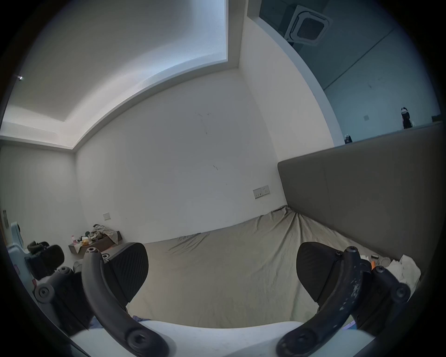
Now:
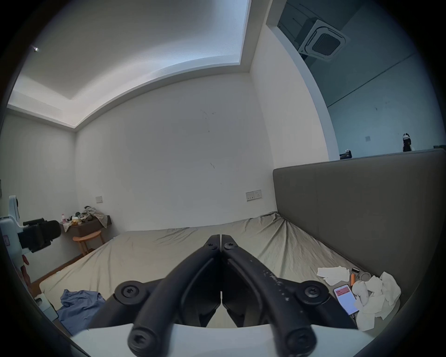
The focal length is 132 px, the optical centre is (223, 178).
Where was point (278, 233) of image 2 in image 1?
[291, 227]
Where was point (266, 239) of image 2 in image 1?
[280, 236]
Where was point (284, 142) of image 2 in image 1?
[285, 133]
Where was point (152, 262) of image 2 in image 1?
[167, 274]
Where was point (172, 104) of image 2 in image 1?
[166, 112]
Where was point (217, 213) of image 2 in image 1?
[226, 214]
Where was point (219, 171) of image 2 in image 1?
[223, 172]
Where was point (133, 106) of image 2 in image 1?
[127, 119]
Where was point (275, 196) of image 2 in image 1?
[283, 189]
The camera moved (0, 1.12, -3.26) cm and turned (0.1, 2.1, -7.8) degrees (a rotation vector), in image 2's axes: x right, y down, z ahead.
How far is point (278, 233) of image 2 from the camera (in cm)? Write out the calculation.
Match in image 1: (291, 227)
Lens distortion: too large to triangulate
Depth by eye ≈ 94.3 cm
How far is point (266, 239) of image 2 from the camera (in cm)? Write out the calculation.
Match in image 1: (280, 236)
Lens distortion: too large to triangulate
Depth by eye ≈ 89.1 cm
